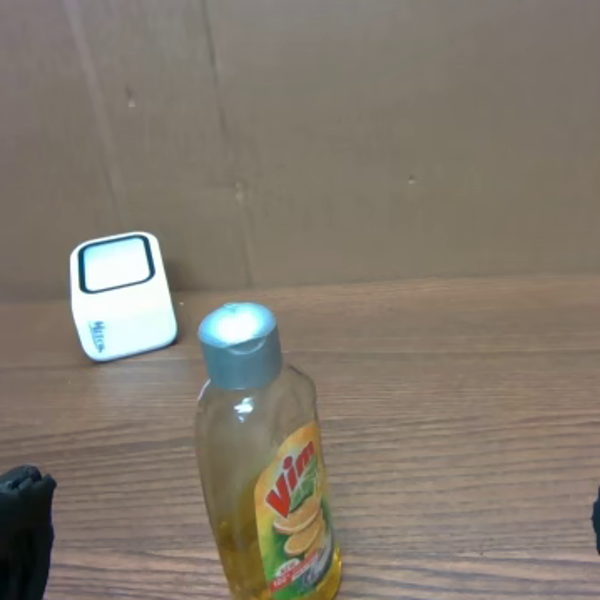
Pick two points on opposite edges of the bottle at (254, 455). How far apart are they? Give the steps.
Real size: about 5.1 cm
Endpoints: (200, 464), (320, 446)
Apparent size = sqrt((320 - 200)^2 + (464 - 446)^2) = 121 px
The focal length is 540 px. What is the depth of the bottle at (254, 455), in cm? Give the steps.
Distance from the camera = focal length * real size / apparent size = 540 * 5.1 / 121 = 22.8 cm
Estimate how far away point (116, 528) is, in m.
0.334
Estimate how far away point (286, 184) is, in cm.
60.5
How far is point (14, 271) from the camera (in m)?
0.693
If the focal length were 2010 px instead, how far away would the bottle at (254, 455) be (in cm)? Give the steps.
Distance from the camera = focal length * real size / apparent size = 2010 * 5.1 / 121 = 84.7 cm
